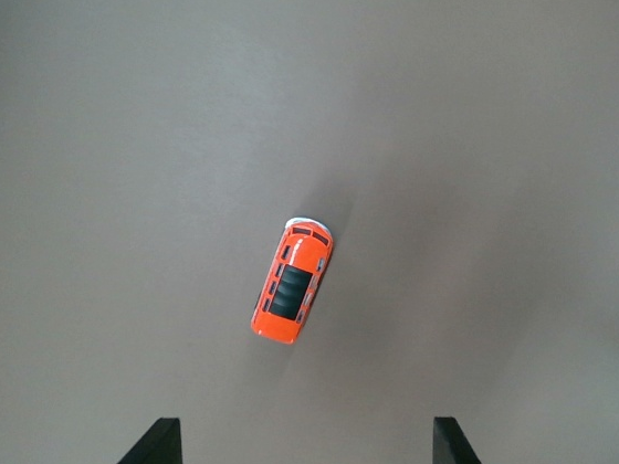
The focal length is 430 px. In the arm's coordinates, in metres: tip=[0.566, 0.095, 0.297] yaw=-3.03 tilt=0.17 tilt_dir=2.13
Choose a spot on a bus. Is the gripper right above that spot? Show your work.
Bus: pixel (294, 280)
Where the gripper would land: (304, 268)
Offset right in the image ≈ -0.010 m
Offset up in the image ≈ -0.011 m
Image right, in the arm's axes = (cos(yaw), sin(yaw)) = (cos(-3.03), sin(-3.03)) = (-0.994, -0.111)
Image up, in the arm's axes = (-sin(yaw), cos(yaw)) = (0.111, -0.994)
Move = offset right * image right + offset up * image up = -0.010 * (-0.994, -0.111) + (-0.011) * (0.111, -0.994) = (0.009, 0.012) m
Target = tip + move = (0.566, 0.095) + (0.009, 0.012) = (0.575, 0.107) m
Length of the move = sqrt(0.009^2 + 0.012^2) = 0.015 m
Lined up (within 0.02 m)? 0.015 < 0.02, so yes
